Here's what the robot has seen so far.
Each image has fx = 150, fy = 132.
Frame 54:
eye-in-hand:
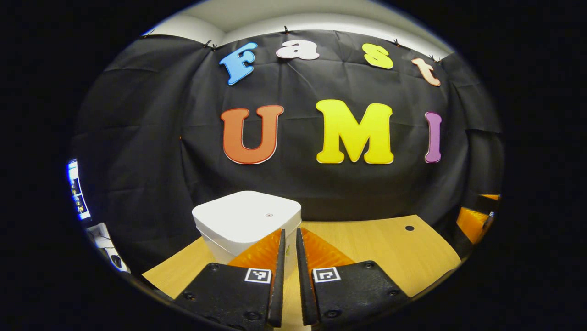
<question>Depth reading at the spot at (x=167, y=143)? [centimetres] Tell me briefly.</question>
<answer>About 55.7cm.</answer>
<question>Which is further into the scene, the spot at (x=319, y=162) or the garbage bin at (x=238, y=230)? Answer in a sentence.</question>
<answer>That's the spot at (x=319, y=162).</answer>
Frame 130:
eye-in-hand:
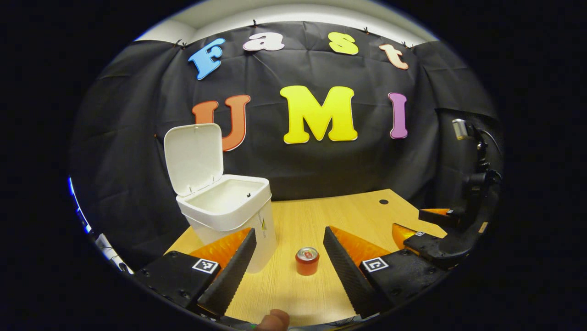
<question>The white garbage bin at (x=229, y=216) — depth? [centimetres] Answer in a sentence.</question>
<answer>It's about 23.4cm away.</answer>
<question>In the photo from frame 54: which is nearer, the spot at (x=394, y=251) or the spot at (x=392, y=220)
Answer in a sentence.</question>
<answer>It's the spot at (x=394, y=251).</answer>
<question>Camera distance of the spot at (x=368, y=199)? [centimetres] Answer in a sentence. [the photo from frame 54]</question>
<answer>That's 59.3cm.</answer>
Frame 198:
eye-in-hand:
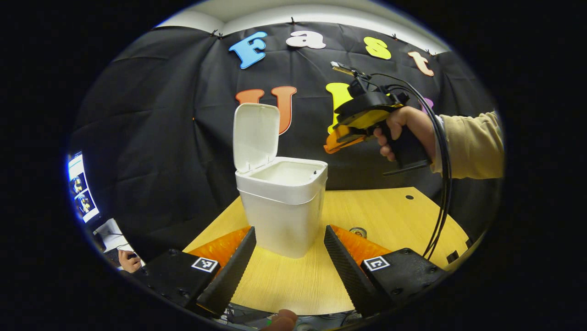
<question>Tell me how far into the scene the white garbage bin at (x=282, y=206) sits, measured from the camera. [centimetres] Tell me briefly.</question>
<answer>Maybe 29.4cm.</answer>
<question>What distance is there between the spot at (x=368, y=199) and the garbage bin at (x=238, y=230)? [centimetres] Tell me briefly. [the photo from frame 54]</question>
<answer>roughly 57.9cm</answer>
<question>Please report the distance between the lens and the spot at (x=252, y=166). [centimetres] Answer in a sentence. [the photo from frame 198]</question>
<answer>I'd estimate 38.0cm.</answer>
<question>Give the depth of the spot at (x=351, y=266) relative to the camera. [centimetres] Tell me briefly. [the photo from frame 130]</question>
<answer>Somewhere near 7.0cm.</answer>
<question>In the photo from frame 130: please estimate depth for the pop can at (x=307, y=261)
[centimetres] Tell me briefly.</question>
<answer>Approximately 28.4cm.</answer>
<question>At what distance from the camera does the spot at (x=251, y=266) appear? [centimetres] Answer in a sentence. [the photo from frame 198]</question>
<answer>The depth is 32.2cm.</answer>
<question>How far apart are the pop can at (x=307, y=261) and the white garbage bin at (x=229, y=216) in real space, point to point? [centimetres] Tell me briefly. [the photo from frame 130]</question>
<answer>About 21.5cm.</answer>
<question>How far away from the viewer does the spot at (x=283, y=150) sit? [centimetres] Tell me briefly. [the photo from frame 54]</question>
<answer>About 60.4cm from the camera.</answer>
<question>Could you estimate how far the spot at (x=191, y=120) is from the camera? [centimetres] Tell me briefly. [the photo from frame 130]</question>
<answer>Maybe 58.0cm.</answer>
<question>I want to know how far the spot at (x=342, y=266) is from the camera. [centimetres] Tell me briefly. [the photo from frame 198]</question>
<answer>Approximately 8.4cm.</answer>
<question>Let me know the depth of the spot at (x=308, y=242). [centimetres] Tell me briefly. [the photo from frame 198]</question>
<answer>About 35.7cm.</answer>
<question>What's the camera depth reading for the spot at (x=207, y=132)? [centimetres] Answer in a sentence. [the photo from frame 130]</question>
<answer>It's roughly 34.4cm from the lens.</answer>
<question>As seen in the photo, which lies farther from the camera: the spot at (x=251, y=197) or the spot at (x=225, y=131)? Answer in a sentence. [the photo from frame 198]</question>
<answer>I'd go with the spot at (x=225, y=131).</answer>
